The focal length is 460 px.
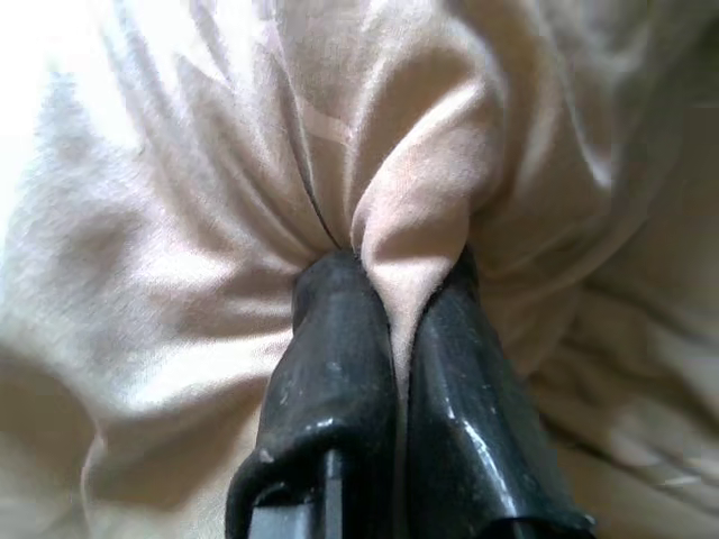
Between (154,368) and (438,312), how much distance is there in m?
0.059

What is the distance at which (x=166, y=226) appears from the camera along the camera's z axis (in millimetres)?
88

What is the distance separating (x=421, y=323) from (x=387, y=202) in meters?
0.019

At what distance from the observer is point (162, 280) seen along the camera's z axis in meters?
0.088

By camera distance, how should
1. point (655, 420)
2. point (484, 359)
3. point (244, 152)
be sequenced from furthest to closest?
point (655, 420) → point (244, 152) → point (484, 359)

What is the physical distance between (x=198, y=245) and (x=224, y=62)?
3.5 cm

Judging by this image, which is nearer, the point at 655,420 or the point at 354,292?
the point at 354,292

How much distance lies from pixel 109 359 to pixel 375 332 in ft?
0.190

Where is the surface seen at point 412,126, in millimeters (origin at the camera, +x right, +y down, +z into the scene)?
(8, -21, 69)

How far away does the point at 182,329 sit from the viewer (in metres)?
0.089

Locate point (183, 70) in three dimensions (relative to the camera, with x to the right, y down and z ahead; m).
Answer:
(-0.033, -0.037, 0.084)

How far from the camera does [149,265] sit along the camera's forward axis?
0.088 metres

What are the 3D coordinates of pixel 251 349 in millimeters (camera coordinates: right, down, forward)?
(-22, 17, 90)

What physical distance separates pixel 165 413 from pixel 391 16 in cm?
8.1

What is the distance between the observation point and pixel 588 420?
0.119 meters

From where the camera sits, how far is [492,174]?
0.068 meters

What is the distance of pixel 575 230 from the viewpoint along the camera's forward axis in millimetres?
86

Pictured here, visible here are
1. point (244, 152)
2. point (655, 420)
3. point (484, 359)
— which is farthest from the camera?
point (655, 420)

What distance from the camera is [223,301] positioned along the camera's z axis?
0.089 meters

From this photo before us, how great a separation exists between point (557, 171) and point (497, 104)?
1.7 centimetres

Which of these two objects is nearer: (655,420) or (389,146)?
(389,146)

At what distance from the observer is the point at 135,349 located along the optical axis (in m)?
0.088
